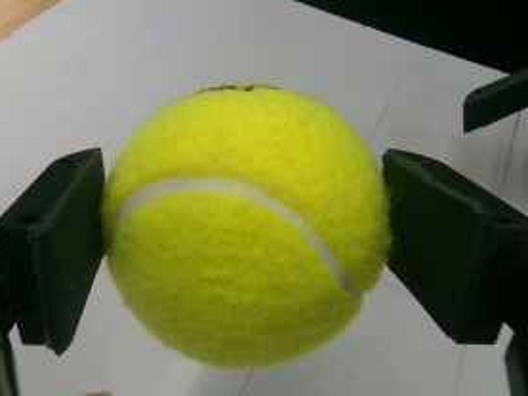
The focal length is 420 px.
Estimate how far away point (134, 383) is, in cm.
19.7
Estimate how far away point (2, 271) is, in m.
0.072
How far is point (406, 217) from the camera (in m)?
0.091
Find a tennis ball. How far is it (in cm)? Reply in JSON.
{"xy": [244, 223], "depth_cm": 6.5}
